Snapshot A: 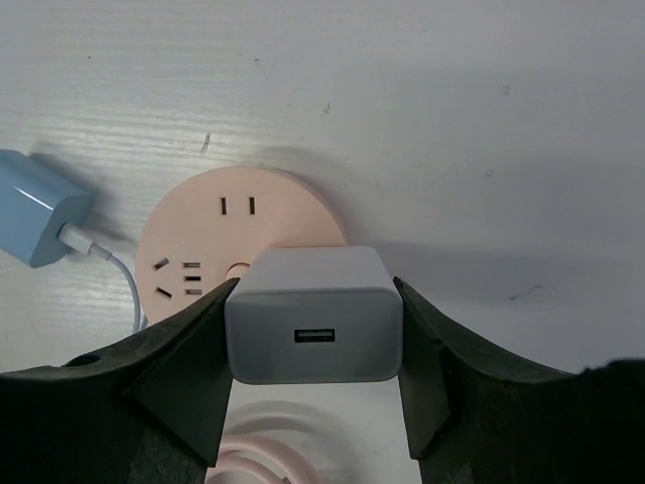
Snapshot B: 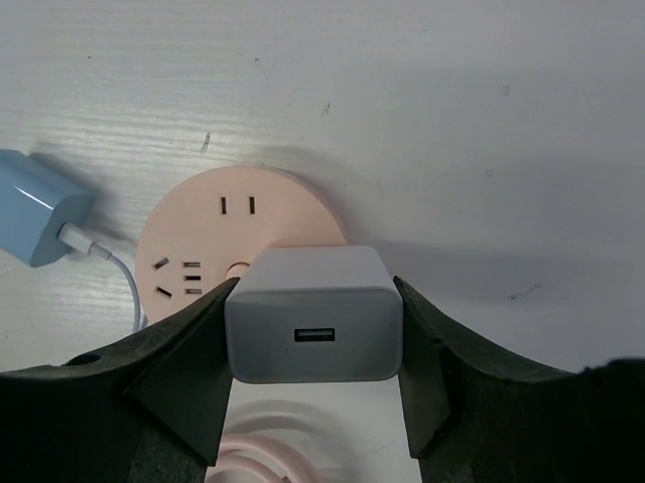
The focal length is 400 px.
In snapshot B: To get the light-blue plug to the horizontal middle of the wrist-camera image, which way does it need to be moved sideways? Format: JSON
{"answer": "right"}
